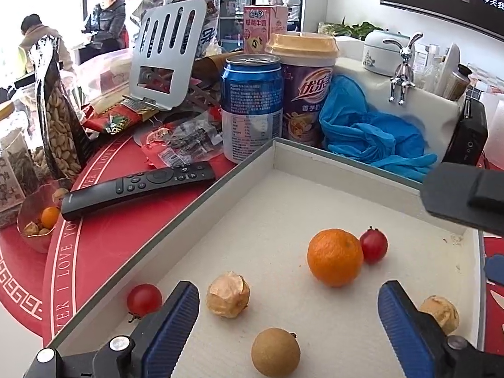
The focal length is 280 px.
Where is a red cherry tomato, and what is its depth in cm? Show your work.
Position in the image: (373, 246)
Opposite edges: (370, 227), (378, 262)
Span in the image = sqrt((378 - 370)^2 + (262 - 227)^2) = 36 px
Real span ≈ 2.6 cm
Distance = focal length * real span / span in the image = 280 * 2.6 / 36 = 20.2 cm
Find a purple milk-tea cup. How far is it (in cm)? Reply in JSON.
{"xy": [301, 95], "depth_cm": 28.1}
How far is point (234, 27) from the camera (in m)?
1.991
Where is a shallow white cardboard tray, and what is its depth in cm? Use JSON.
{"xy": [248, 183], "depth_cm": 25.1}
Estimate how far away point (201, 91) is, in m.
0.349
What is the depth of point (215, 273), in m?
0.186
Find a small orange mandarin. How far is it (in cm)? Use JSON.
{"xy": [335, 259], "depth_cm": 16.1}
